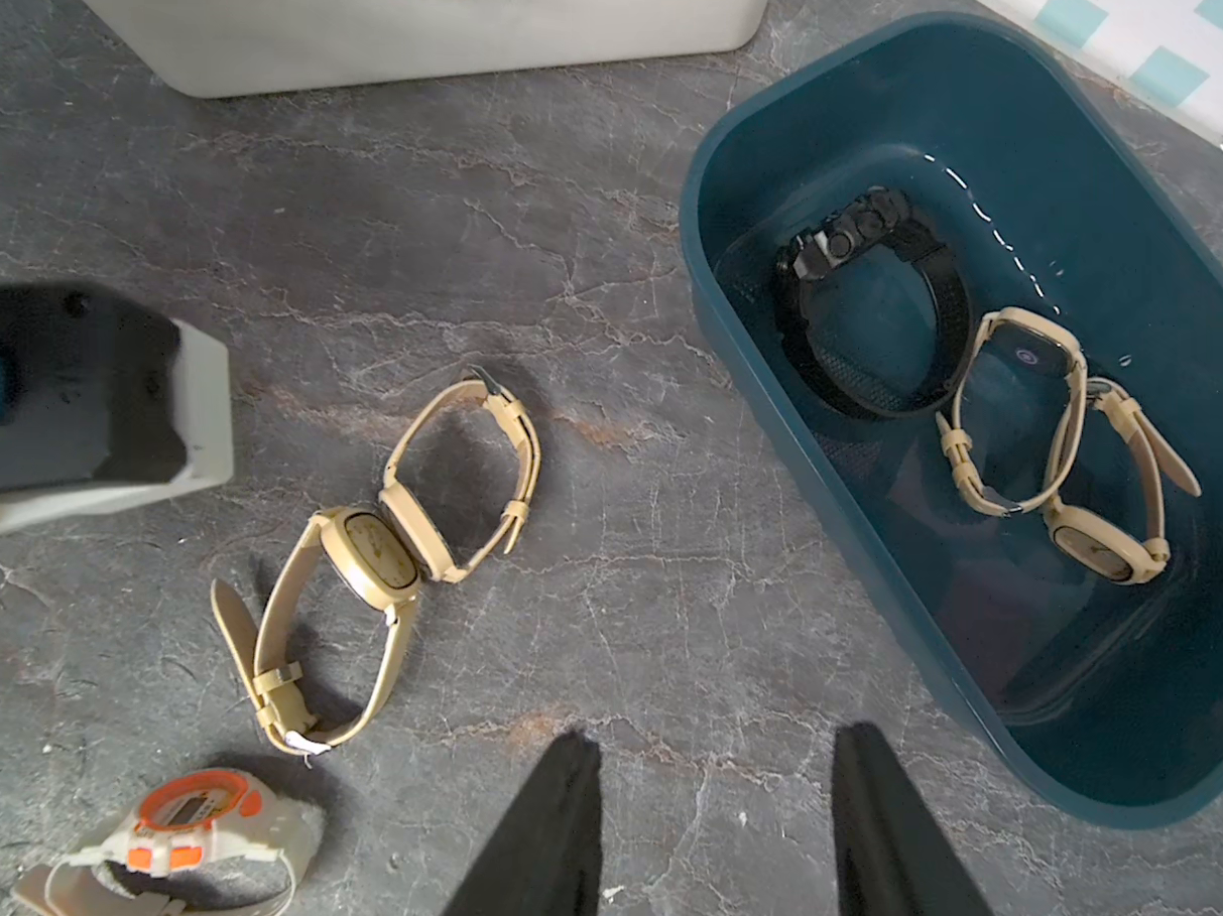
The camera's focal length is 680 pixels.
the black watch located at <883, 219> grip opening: 0.078 m
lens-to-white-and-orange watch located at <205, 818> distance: 0.194 m
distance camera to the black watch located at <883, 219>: 0.251 m
